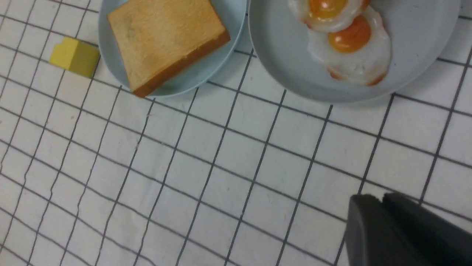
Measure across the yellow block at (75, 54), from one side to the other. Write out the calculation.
Real span ≈ 3.7 cm
Opposite edges: (69, 70), (80, 41)
Span in pixels = √((80 − 69)² + (70 − 41)²) = 31 px
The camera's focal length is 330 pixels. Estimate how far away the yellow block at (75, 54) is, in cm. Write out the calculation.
Depth = focal length × real span / span in pixels = 330 × 3.7 / 31 = 39.4 cm
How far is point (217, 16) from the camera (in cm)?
34.5
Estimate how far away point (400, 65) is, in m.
0.30
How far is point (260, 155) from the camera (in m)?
0.34
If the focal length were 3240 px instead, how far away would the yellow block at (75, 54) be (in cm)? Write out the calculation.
Depth = focal length × real span / span in pixels = 3240 × 3.7 / 31 = 386.7 cm
